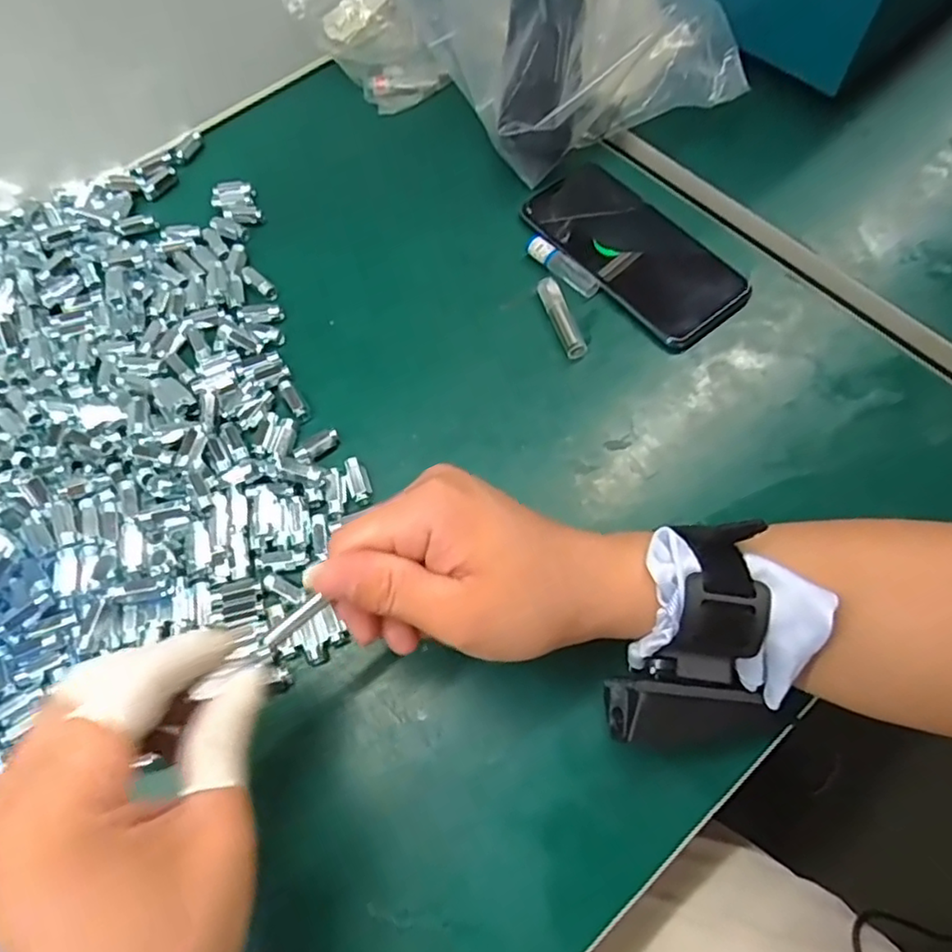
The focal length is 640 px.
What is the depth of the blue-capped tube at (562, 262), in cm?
42.2
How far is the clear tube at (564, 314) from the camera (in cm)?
40.6
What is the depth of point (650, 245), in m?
0.425
